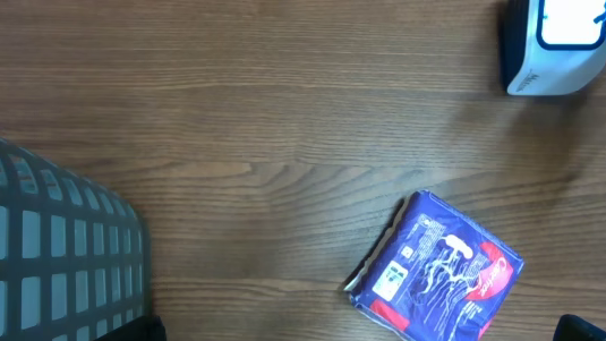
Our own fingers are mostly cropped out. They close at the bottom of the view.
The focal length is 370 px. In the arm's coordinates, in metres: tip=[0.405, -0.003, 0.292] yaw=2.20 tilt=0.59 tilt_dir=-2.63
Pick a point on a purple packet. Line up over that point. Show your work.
Purple packet: at (430, 287)
Where the gripper would land: (329, 274)
Gap right in the picture: about 0.091 m
Gap up in the picture: about -0.007 m
Picture right, in the arm's axes = (cos(yaw), sin(yaw)) = (cos(2.20), sin(2.20)) = (-0.589, 0.808)
Picture up, in the arm's axes = (-sin(yaw), cos(yaw)) = (-0.808, -0.589)
Move = gap right * picture right + gap up * picture up = 0.091 * (-0.589, 0.808) + (-0.007) * (-0.808, -0.589) = (-0.048, 0.078) m
Goal = tip + move = (0.405, -0.003) + (-0.048, 0.078) = (0.357, 0.075) m
Length of the move = sqrt((-0.048)^2 + 0.078^2) = 0.092 m
Lined up before the move (within 0.02 m)? 0.092 >= 0.02, so no
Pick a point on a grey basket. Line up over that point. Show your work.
Grey basket: at (68, 231)
Where the gripper would land: (329, 274)
Gap right in the picture: about -0.169 m
Gap up in the picture: about 0.033 m
Picture right, in the arm's axes = (cos(yaw), sin(yaw)) = (cos(2.20), sin(2.20)) = (-0.589, 0.808)
Picture up, in the arm's axes = (-sin(yaw), cos(yaw)) = (-0.808, -0.589)
Move = gap right * picture right + gap up * picture up = -0.169 * (-0.589, 0.808) + 0.033 * (-0.808, -0.589) = (0.073, -0.156) m
Goal = tip + move = (0.405, -0.003) + (0.073, -0.156) = (0.478, -0.159) m
Length of the move = sqrt(0.073^2 + (-0.156)^2) = 0.172 m
Lined up before the move (within 0.02 m)? 0.172 >= 0.02, so no
